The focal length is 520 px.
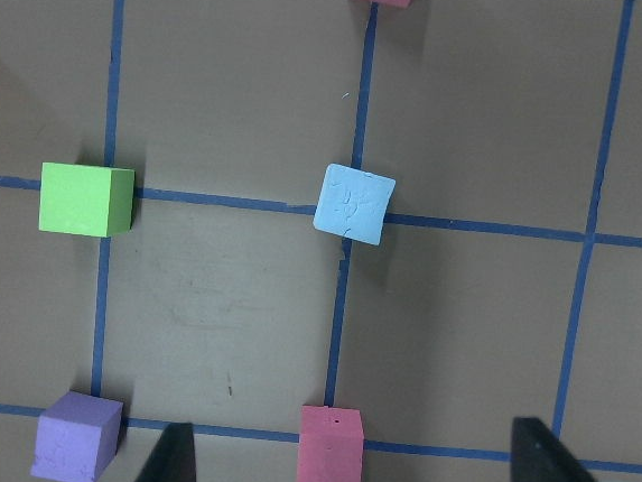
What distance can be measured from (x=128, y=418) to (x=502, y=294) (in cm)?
40.9

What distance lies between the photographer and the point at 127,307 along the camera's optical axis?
527 millimetres

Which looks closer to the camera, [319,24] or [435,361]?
[319,24]

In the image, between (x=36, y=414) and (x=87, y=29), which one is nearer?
(x=87, y=29)

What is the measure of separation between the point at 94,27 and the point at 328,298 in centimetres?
35.0

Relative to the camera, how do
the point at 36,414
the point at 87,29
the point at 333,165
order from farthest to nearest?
1. the point at 36,414
2. the point at 87,29
3. the point at 333,165

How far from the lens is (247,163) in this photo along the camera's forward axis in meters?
0.514

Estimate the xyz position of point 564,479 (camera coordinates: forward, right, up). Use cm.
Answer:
(11.5, 5.4, -5.3)

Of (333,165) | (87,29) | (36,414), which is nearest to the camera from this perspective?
(333,165)

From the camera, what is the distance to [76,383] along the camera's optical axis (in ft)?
1.752

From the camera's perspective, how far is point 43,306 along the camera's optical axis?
52.4 cm

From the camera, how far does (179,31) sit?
1.637 feet

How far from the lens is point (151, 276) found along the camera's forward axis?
1.718ft

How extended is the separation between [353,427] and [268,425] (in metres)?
0.095

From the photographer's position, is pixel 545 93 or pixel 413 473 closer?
pixel 545 93

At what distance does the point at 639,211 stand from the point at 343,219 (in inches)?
12.10

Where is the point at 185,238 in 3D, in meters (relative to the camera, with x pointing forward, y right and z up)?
(0.521, -0.137, 0.003)

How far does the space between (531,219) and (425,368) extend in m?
0.186

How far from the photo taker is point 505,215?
1.726 ft

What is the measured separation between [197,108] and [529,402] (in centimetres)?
45.4

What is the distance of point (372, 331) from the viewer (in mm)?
536

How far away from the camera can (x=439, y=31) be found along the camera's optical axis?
505 mm

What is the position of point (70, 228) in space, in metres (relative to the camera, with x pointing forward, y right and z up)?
(0.455, -0.222, 0.011)
